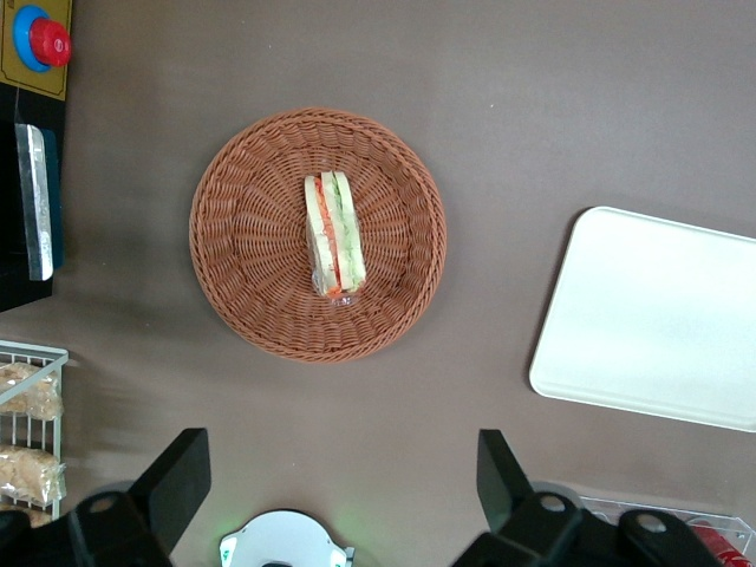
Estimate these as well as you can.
In camera coordinates, the tray has a depth of 61.7 centimeters.
The real-world width of the basket is close to 29.6 centimeters.
The sandwich appears at a camera distance of 49.8 centimeters.
In camera coordinates, the basket has a depth of 57.1 centimeters.
In the real scene, the basket at (235,235) and the tray at (651,313) are separated by 55.8 centimeters, point to point.
